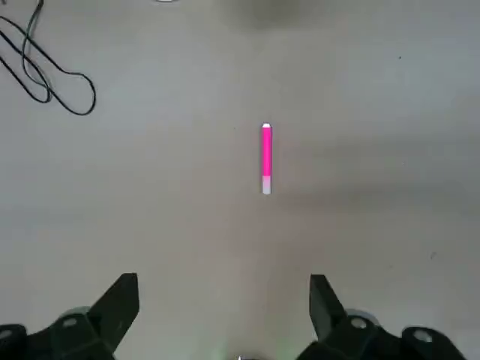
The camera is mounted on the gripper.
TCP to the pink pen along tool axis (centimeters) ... 41.1
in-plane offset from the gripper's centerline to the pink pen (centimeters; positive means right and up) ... [5.0, 4.6]
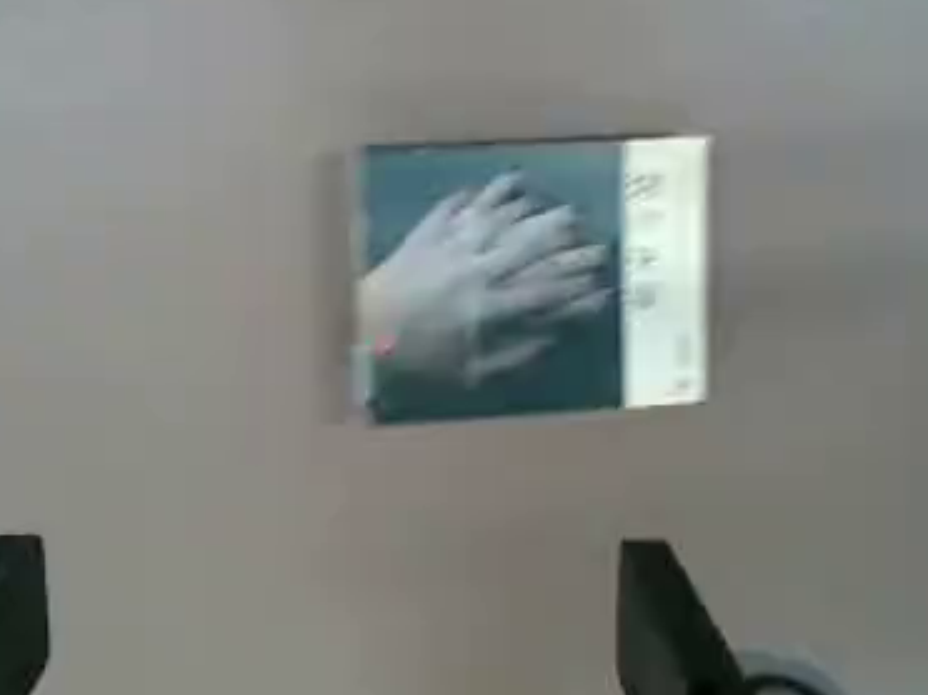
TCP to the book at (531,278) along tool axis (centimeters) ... 42.3
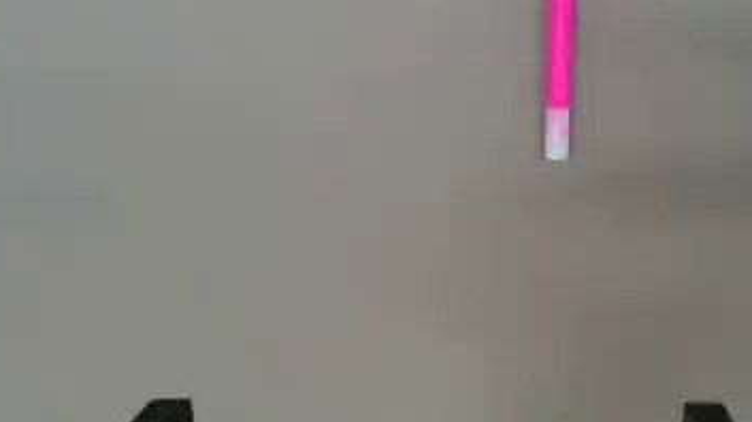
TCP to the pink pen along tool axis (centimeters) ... 39.9
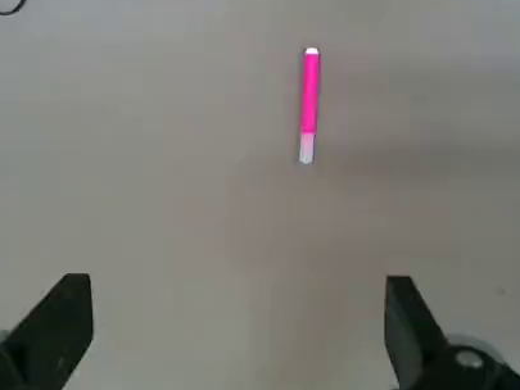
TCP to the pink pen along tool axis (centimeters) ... 42.6
